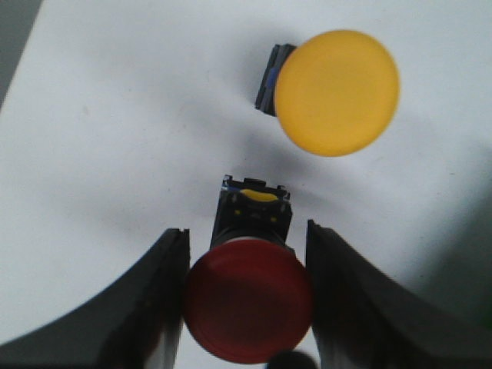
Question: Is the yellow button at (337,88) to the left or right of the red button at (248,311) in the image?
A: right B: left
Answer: A: right

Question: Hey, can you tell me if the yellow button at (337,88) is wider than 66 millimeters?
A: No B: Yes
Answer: A: No

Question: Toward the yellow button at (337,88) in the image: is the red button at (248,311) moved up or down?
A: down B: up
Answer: B: up

